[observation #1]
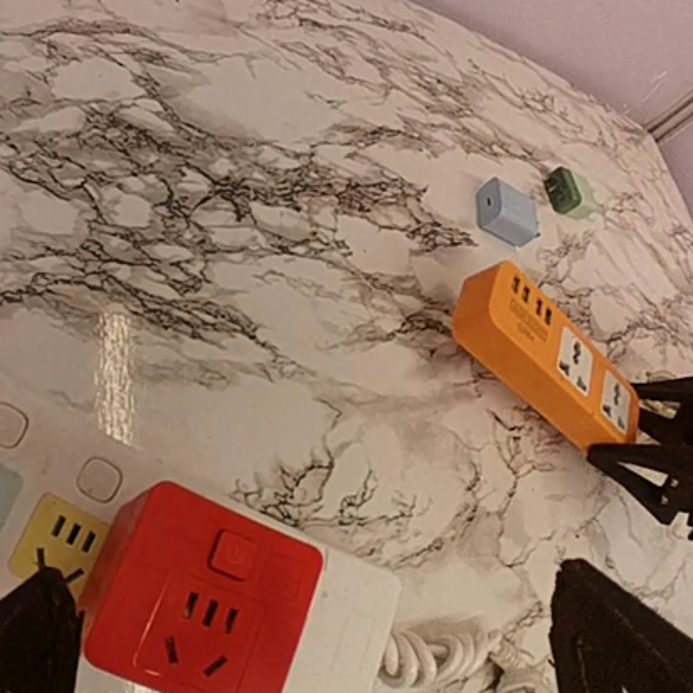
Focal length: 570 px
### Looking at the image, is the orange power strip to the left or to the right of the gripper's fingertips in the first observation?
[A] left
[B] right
B

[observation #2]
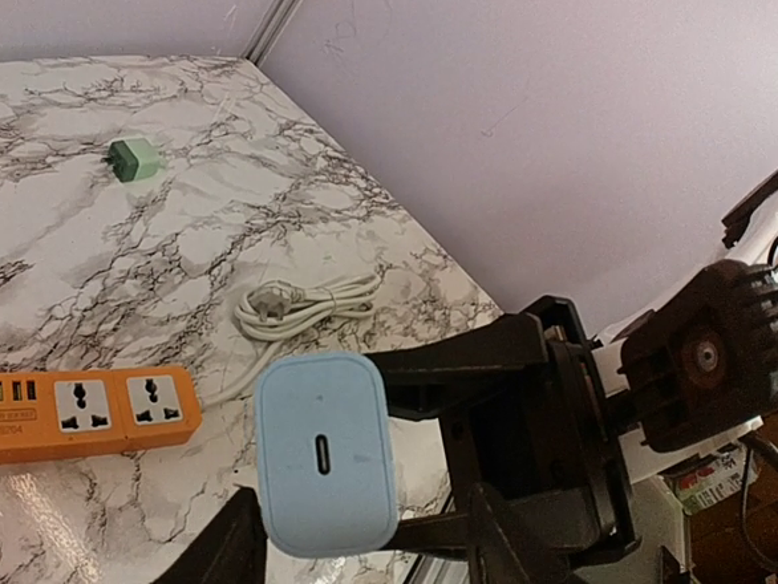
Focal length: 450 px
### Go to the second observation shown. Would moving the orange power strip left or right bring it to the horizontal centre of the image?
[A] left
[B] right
B

